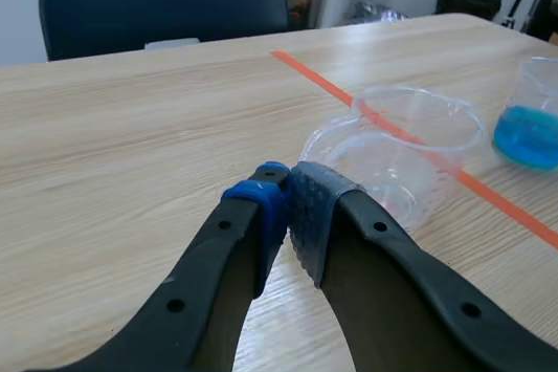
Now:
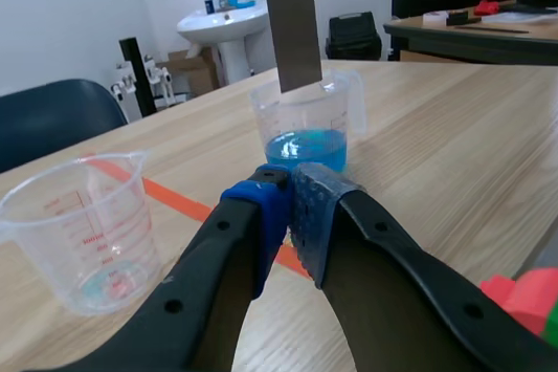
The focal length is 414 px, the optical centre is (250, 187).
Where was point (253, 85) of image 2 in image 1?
[426, 28]
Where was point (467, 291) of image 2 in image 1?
on the gripper
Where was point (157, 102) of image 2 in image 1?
out of view
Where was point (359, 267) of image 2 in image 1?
on the gripper
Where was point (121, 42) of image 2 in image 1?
out of view
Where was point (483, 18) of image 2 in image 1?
out of view
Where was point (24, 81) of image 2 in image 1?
out of view
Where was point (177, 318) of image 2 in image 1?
on the gripper
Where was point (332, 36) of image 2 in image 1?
out of view
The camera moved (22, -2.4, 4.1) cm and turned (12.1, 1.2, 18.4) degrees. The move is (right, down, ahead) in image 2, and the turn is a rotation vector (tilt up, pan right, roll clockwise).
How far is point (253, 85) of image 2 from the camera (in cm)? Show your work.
Match in image 1: (426, 28)
Lens distortion: small
With the camera's turn undone = (426, 28) rotated by (-12.1, -1.2, -18.4) degrees = (363, 80)
Disparity in x = 363 - 253 = 110 px
Pixels from centre = 363 - 250 = 113 px
Depth = (focal length * move right - pixels from centre * move ahead) / disparity = (414 * 22 - 113 * 4.1) / 110 = (9108 - 463.3) / 110 = 8644.7 / 110 = 78.6 cm
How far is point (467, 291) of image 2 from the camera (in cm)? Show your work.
Match in image 1: it moves with the camera, so can't triangulate
Depth by eye ~ 7.0 cm
